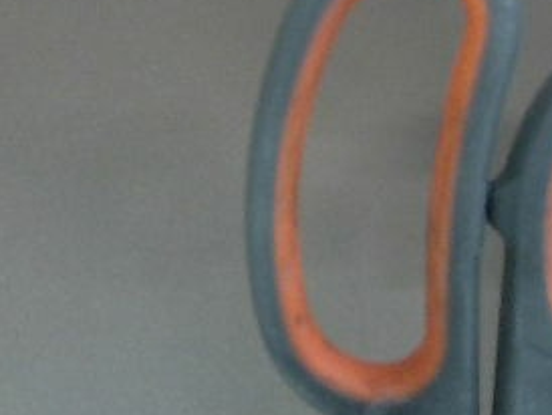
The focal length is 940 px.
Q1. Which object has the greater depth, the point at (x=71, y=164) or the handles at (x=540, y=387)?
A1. The point at (x=71, y=164).

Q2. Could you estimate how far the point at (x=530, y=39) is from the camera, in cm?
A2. About 17.7 centimetres.

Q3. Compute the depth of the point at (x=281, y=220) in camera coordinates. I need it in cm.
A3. About 17.9 centimetres.

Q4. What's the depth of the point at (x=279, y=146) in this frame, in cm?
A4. About 17.9 centimetres.

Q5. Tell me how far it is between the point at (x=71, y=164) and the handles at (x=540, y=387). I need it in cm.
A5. About 10.0 centimetres.

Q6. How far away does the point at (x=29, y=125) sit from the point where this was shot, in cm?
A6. About 18.5 centimetres.

